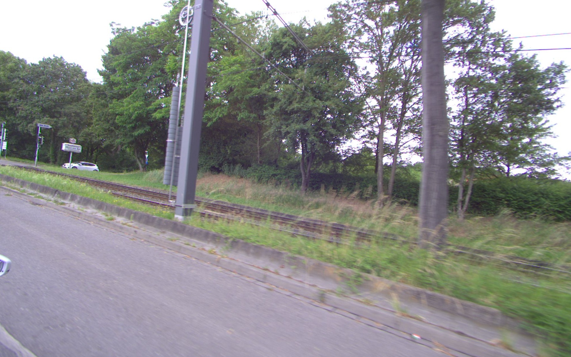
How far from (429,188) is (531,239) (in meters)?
10.7

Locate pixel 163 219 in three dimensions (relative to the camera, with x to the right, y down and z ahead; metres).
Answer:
(-2.82, 0.71, 6.72)

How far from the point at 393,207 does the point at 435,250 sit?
10716mm

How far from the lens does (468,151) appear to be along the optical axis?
51.7 feet

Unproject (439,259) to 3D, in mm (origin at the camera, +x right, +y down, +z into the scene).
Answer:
(2473, 1144, 4762)

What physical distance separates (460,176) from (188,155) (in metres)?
14.8

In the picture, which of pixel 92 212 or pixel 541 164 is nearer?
pixel 92 212

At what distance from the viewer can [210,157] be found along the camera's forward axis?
85.3 feet

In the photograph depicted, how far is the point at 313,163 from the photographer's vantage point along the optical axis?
21.7 metres

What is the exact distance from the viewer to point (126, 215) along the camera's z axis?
7.36 metres

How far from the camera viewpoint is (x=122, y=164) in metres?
50.1

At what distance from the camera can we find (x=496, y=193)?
15.6m

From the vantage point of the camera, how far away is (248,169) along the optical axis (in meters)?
24.3

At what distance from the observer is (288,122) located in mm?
17401

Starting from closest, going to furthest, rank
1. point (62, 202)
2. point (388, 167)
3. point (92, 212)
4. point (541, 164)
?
point (92, 212), point (62, 202), point (541, 164), point (388, 167)

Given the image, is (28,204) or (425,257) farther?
(28,204)

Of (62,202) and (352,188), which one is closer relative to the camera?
(62,202)

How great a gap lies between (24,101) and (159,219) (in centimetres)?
4577

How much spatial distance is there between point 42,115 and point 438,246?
48.7 meters

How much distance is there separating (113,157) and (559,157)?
5732 centimetres

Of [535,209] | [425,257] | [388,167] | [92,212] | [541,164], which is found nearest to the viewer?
[425,257]

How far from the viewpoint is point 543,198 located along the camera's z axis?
14779 mm

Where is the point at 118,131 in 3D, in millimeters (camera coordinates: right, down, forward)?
(-15826, -4932, 27580)
